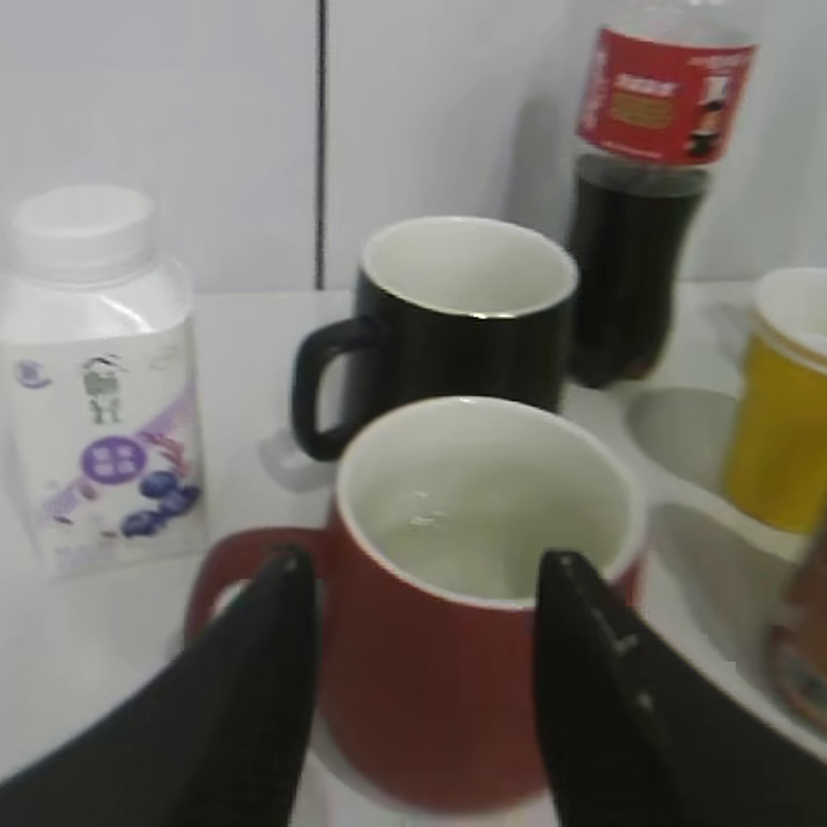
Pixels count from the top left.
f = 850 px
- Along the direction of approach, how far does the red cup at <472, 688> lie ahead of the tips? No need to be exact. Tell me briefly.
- 5 centimetres or so.
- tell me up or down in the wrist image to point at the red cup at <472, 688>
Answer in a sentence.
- Go down to aim at the red cup at <472, 688>.
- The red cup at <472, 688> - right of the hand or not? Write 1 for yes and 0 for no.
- 1
